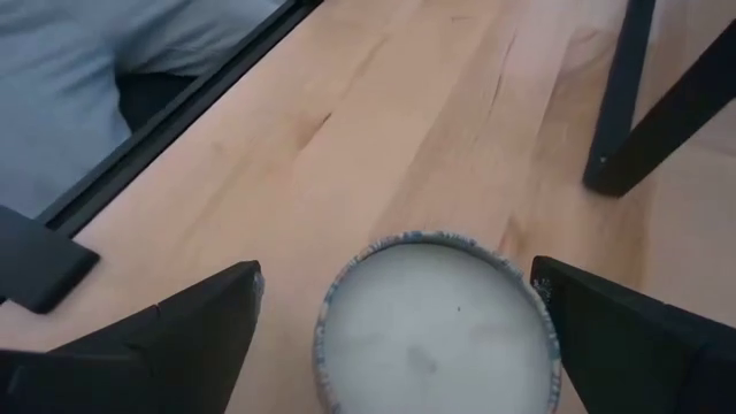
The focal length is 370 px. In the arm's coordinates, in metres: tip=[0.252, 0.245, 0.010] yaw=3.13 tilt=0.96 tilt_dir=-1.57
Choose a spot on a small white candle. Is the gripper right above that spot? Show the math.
Small white candle: at (437, 322)
Going straight down, the gripper lands at: (400, 270)
Offset right in the picture ≈ 0.008 m
Offset up in the picture ≈ -0.018 m
Picture right, in the arm's axes = (cos(yaw), sin(yaw)) = (cos(3.13), sin(3.13)) = (-1.000, 0.012)
Picture up, in the arm's axes = (-sin(yaw), cos(yaw)) = (-0.012, -1.000)
Move = offset right * picture right + offset up * picture up = 0.008 * (-1.000, 0.012) + (-0.018) * (-0.012, -1.000) = (-0.008, 0.018) m
New position = tip + move = (0.252, 0.245) + (-0.008, 0.018) = (0.244, 0.263) m
Length of the move = sqrt((-0.008)^2 + 0.018^2) = 0.01970 m
Lined up (within 0.02 m)? 0.01970 < 0.02, so yes
